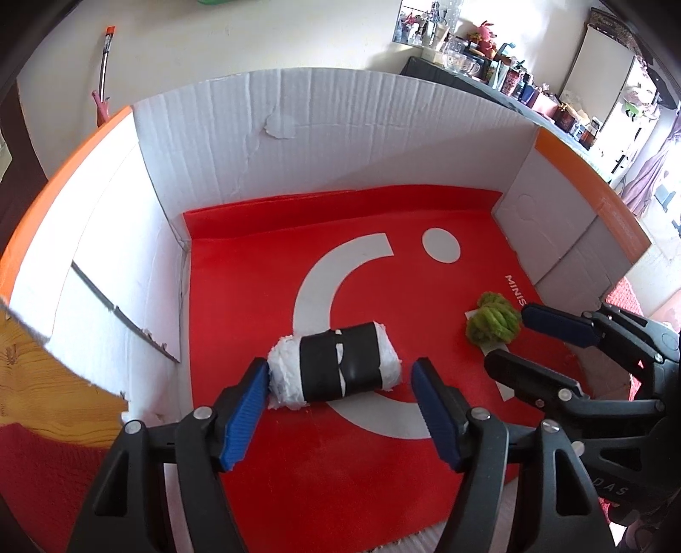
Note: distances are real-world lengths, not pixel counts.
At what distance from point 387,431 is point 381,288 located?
0.280ft

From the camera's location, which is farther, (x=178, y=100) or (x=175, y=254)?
(x=175, y=254)

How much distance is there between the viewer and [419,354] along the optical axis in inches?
5.58

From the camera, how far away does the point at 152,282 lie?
0.107 metres

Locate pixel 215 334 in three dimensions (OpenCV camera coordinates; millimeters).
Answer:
(-70, 22, 132)

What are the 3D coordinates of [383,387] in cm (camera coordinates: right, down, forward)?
(2.0, 4.3, 11.6)

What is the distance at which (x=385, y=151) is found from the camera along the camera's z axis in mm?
148

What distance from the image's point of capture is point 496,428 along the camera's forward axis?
0.062m

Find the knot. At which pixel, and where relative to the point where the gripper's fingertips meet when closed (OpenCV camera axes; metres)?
(494, 319), offset (0.088, -0.021, 0.001)

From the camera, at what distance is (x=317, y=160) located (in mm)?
142

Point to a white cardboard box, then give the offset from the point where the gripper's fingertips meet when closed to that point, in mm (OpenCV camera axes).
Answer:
[213, 141], offset (-68, -117, -21)

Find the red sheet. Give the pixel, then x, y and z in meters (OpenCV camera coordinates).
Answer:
[264, 272], at (-0.047, -0.014, 0.155)

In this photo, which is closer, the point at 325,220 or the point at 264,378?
the point at 264,378

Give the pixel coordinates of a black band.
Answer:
(336, 366)

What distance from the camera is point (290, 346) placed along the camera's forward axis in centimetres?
11.5

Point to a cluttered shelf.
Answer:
[490, 47]

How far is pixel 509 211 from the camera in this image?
0.197m

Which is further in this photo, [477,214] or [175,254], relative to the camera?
[477,214]

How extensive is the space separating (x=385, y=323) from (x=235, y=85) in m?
0.155

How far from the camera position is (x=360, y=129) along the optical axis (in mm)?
132

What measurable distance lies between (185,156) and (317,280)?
0.109 meters

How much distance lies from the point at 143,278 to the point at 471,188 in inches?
9.29
